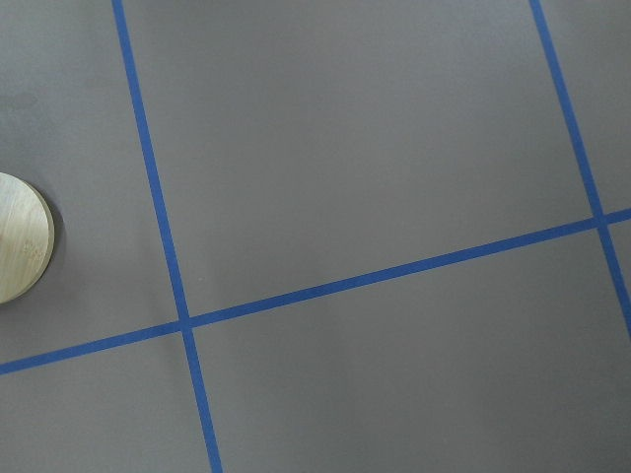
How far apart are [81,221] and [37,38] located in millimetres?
192

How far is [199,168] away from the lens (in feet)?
1.45

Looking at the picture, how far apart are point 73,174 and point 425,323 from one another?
1.200 feet

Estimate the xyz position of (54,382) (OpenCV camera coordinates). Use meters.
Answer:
(-0.246, 0.135, 0.430)

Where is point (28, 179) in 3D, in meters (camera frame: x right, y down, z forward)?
(-0.281, -0.058, 0.446)

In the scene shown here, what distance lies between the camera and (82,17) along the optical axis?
0.46 metres

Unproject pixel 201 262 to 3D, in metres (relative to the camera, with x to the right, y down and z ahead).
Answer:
(-0.109, 0.022, 0.436)

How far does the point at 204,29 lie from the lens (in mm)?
454

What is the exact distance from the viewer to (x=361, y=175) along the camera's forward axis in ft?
1.44

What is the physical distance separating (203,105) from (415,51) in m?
0.21

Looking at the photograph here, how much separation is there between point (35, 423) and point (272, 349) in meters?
0.23

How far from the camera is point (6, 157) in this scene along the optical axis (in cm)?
44.8

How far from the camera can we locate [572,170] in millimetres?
433

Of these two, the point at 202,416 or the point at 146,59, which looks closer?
the point at 202,416

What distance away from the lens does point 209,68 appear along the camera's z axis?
0.45m

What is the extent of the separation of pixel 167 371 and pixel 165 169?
0.626ft

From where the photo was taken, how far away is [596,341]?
0.42 m

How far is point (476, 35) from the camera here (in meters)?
0.45

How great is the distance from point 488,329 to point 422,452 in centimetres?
12.8

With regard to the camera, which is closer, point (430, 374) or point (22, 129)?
point (430, 374)
